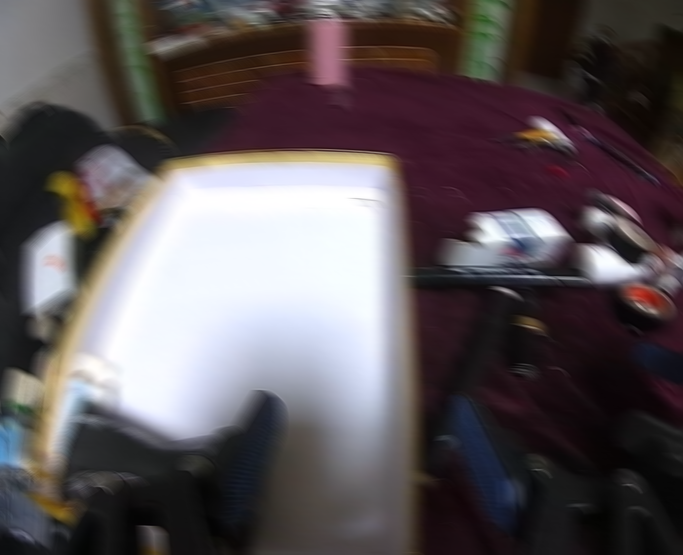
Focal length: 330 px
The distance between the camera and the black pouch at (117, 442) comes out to 13cm.
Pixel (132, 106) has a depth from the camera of 121cm.
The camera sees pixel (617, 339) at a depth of 20cm.
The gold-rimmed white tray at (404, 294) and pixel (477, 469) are 12cm apart.
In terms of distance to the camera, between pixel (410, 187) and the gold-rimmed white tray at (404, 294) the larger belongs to pixel (410, 187).
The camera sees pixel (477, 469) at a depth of 8cm.
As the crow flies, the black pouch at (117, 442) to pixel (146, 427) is 5cm.
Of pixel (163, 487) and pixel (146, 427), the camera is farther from pixel (146, 427).
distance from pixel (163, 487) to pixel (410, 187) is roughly 33cm
